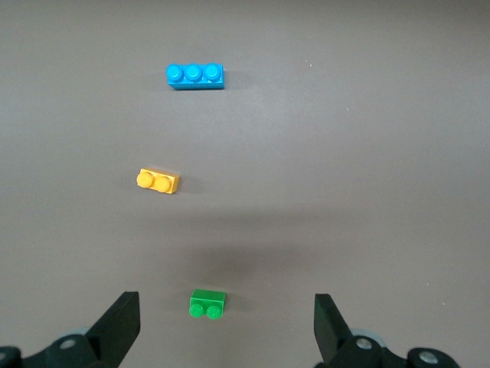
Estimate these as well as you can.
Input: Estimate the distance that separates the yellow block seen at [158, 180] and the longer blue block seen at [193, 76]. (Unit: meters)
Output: approximately 0.185 meters
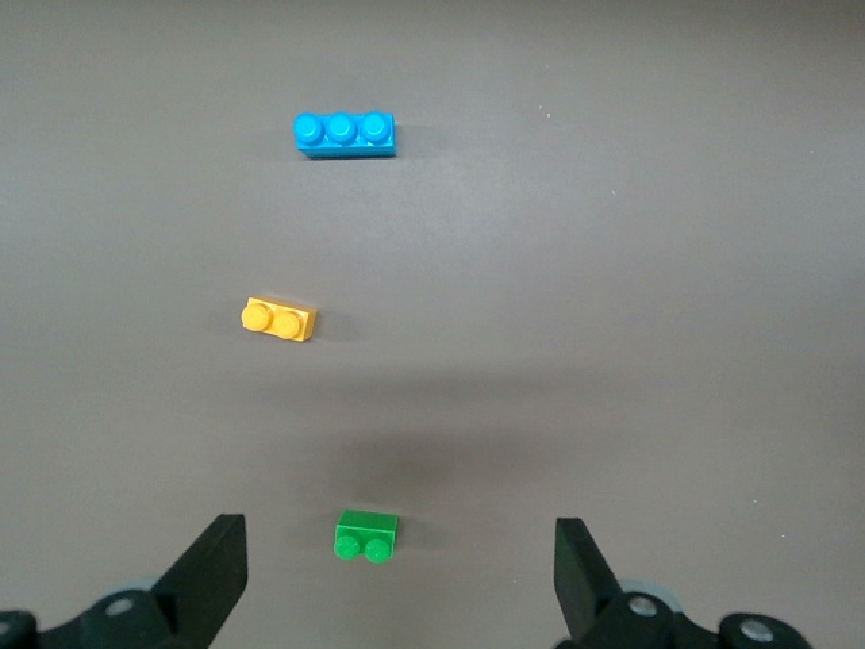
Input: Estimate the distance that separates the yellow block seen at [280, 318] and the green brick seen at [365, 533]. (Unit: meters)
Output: approximately 0.240 meters
